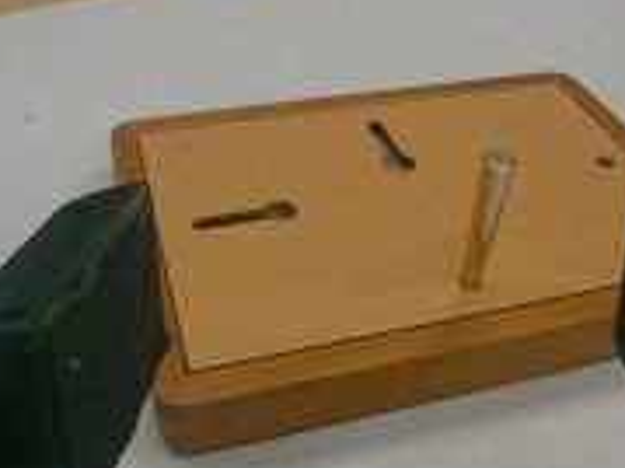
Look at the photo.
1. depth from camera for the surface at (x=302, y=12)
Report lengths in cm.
39.3
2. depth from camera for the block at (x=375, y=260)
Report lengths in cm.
22.3
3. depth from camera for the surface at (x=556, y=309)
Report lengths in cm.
20.7
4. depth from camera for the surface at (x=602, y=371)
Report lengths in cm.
20.7
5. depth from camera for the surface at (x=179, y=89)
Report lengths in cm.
32.6
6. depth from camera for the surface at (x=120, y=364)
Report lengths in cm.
9.0
